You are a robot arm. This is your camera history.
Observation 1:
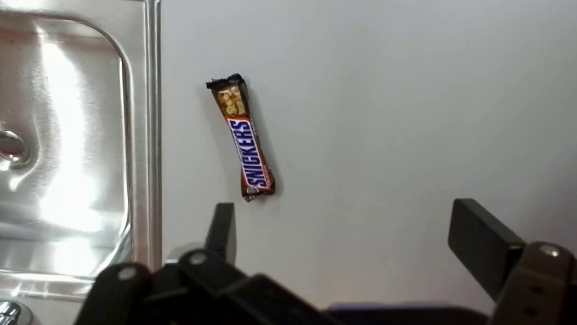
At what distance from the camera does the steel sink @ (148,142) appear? From the lens, the steel sink @ (148,142) is about 0.413 meters away.
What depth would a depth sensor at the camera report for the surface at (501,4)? From where the picture was taken, the surface at (501,4) is about 0.378 meters away.
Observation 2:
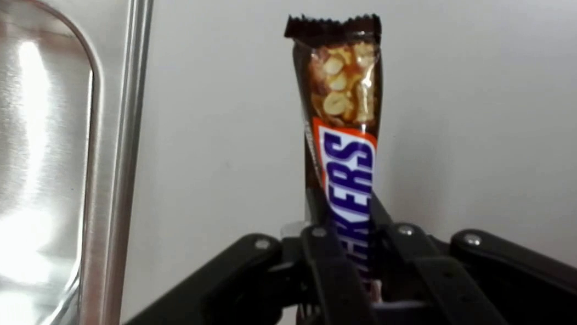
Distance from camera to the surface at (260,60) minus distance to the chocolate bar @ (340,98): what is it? The additional distance from the camera to the surface at (260,60), beyond the chocolate bar @ (340,98), is 0.143 meters.
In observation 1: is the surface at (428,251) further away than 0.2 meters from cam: Yes.
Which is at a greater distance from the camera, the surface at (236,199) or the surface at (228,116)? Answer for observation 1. Looking at the surface at (236,199) and the surface at (228,116), the one further back is the surface at (236,199).
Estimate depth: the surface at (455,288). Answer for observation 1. Judging by eye, the surface at (455,288) is 0.494 meters from the camera.
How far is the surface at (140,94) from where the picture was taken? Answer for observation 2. The camera sees the surface at (140,94) at a depth of 0.283 meters.
